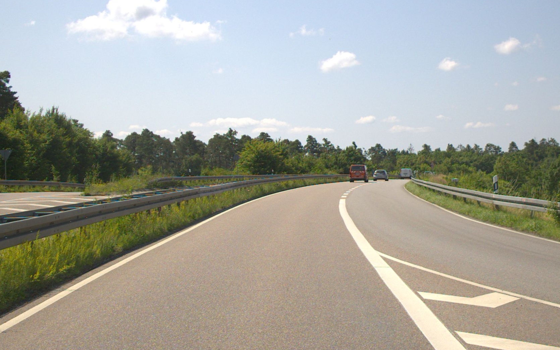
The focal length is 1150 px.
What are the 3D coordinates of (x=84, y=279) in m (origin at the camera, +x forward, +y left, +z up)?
(14.93, 2.53, -1.35)

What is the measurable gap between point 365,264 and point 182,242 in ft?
19.3

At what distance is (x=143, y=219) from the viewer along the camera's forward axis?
23.3 m

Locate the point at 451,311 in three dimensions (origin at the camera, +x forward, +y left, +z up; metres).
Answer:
(11.99, -1.79, -1.41)

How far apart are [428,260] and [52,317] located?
8568mm

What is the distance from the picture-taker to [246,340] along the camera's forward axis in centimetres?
985

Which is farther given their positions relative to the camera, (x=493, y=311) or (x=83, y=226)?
(x=83, y=226)

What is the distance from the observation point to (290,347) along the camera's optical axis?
947cm

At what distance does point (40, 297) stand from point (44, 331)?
8.48 feet

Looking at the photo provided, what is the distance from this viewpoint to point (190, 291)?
13771mm

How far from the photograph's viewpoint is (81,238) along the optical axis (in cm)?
1735

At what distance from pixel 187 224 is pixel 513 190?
457 inches

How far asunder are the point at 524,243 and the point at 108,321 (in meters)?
14.8

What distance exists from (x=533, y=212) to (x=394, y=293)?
61.8 ft

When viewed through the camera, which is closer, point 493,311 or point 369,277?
point 493,311

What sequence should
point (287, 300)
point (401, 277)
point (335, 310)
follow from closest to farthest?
point (335, 310), point (287, 300), point (401, 277)

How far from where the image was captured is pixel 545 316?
1163cm

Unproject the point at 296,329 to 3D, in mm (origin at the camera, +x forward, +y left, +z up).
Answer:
(10552, -153, -1405)

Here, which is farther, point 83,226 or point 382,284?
point 83,226

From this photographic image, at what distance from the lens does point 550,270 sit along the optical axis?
1740cm

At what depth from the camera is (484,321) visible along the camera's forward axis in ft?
37.1

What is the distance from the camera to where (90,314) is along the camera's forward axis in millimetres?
11494

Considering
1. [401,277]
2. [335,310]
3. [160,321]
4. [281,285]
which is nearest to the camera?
[160,321]
